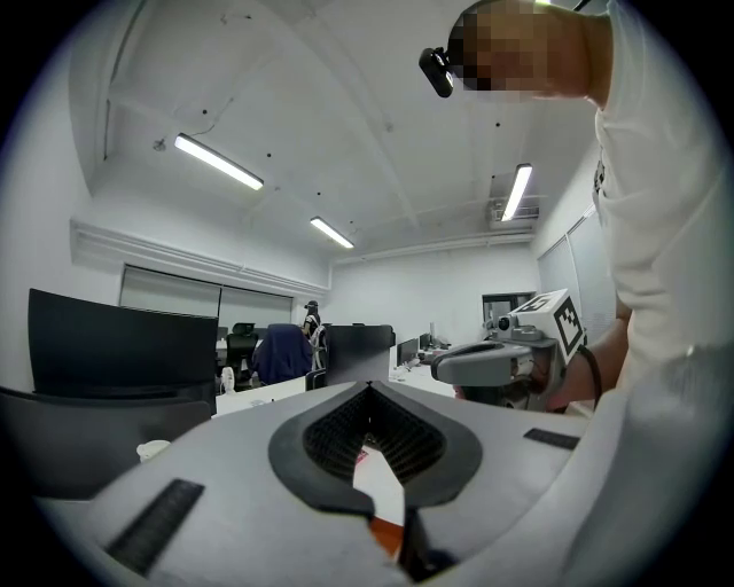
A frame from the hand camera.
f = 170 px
<question>At what distance from the camera does the spot at (446, 330) appear? Answer in cm. A rough figure will do.</question>
<answer>343 cm</answer>
<question>How far apart, point to point, are the spot at (421, 319) and the spot at (361, 297)? Answer in cm. A rough figure will do.</question>
<answer>162 cm</answer>
<question>camera to the spot at (348, 159) longer than camera to the spot at (421, 319)? Write 1 for yes and 0 for no.</question>
<answer>0</answer>
